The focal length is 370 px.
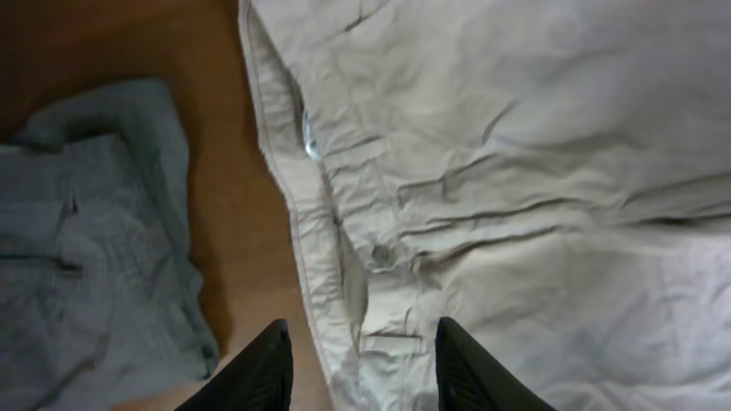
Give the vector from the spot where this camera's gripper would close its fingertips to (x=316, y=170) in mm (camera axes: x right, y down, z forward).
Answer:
(-41, -64, 215)

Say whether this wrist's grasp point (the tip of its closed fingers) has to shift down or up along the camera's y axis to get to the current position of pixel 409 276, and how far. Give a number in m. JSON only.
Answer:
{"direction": "down", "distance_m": 0.028}

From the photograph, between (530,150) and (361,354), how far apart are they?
0.750 ft

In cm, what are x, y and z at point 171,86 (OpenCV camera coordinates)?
(-18.2, -11.3, 34.4)

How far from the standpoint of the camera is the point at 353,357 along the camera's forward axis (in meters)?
0.33

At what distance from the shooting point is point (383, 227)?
31.4cm

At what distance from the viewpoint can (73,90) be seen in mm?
356

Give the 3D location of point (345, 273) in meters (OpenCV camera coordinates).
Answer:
(-0.019, 0.059, 0.327)

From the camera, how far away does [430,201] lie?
0.32 metres

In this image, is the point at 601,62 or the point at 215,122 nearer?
the point at 601,62

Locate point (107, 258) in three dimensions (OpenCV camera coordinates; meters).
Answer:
(-0.209, 0.042, 0.297)

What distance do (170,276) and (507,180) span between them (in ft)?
0.98

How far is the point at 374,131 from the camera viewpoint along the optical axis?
1.041 feet

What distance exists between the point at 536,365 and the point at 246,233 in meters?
0.28

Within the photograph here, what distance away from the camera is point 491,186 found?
0.31m

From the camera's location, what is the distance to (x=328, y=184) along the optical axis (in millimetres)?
310

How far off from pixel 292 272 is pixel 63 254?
195 millimetres

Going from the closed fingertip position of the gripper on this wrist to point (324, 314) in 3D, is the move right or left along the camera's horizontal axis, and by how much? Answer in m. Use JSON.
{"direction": "left", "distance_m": 0.037}

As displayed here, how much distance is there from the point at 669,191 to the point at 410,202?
0.21 m

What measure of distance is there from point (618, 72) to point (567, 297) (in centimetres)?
18.9

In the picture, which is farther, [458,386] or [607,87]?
[607,87]

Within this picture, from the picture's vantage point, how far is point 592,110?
0.30 m

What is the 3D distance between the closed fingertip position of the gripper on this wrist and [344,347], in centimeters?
25.2

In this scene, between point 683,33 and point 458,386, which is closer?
point 458,386

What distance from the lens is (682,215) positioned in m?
0.30
